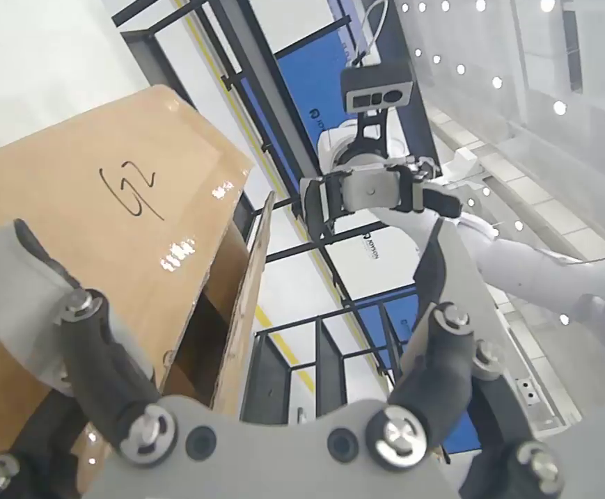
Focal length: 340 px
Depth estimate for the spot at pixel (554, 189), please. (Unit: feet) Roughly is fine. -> 16
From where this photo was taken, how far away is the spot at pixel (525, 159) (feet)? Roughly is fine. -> 16
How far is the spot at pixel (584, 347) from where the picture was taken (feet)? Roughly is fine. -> 15
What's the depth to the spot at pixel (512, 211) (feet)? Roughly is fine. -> 17
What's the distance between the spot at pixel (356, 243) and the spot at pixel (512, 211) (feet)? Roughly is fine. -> 10
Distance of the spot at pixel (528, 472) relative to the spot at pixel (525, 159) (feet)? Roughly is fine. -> 20
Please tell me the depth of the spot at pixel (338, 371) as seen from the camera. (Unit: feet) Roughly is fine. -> 6
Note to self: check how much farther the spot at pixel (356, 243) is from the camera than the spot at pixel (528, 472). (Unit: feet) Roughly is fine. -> 12
